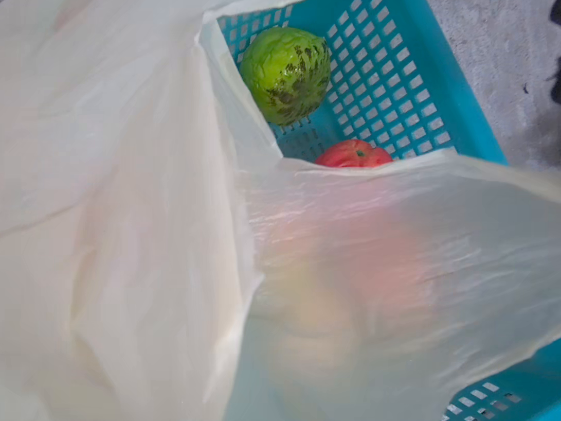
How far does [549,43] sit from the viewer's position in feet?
1.529

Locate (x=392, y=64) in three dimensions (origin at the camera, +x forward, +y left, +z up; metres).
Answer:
(0.299, -0.078, 0.101)

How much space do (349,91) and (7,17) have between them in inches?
11.65

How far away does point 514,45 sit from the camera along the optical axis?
0.451 metres

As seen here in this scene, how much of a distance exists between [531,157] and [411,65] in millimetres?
213

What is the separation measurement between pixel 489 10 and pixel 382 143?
0.749 ft

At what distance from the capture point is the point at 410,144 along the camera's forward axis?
1.006 ft

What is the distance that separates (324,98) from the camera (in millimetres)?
352

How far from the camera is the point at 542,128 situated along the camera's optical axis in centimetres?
44.4

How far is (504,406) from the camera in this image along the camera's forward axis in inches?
9.98

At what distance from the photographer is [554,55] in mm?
466

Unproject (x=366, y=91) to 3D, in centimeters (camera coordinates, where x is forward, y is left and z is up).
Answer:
(31.8, -6.5, 9.0)

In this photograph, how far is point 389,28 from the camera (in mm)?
295

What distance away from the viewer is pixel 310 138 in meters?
0.347

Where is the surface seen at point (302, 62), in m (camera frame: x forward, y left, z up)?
(0.282, -0.012, 0.104)
